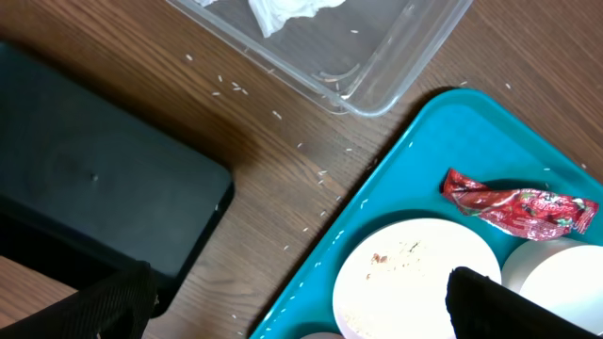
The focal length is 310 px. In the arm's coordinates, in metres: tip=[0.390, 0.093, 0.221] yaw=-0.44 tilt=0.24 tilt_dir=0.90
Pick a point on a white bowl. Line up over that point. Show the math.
White bowl: pixel (390, 290)
Going straight down, the gripper lands at: (290, 153)
Offset right in the picture: about 0.114 m
Offset up in the picture: about -0.156 m
Picture right, in the arm's axes = (cos(yaw), sin(yaw)) = (cos(-0.44), sin(-0.44)) = (0.905, -0.426)
Picture up, in the arm's axes = (-sin(yaw), cos(yaw)) = (0.426, 0.905)
Move = offset right * picture right + offset up * picture up = 0.114 * (0.905, -0.426) + (-0.156) * (0.426, 0.905) = (0.037, -0.190) m
Target = tip + move = (0.390, 0.093) + (0.037, -0.190) = (0.427, -0.097) m
Distance to move = sqrt(0.037^2 + (-0.190)^2) = 0.194 m
Lined up already (within 0.02 m)? 0.194 >= 0.02, so no
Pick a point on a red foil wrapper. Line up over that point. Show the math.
Red foil wrapper: pixel (534, 215)
Going straight down, the gripper lands at: (290, 153)
Offset right in the picture: about 0.243 m
Offset up in the picture: about -0.055 m
Picture right, in the arm's axes = (cos(yaw), sin(yaw)) = (cos(-0.44), sin(-0.44)) = (0.905, -0.426)
Picture up, in the arm's axes = (-sin(yaw), cos(yaw)) = (0.426, 0.905)
Move = offset right * picture right + offset up * picture up = 0.243 * (0.905, -0.426) + (-0.055) * (0.426, 0.905) = (0.196, -0.153) m
Target = tip + move = (0.390, 0.093) + (0.196, -0.153) = (0.586, -0.060) m
Distance to move = sqrt(0.196^2 + (-0.153)^2) = 0.249 m
Lined up already (within 0.02 m)? 0.249 >= 0.02, so no
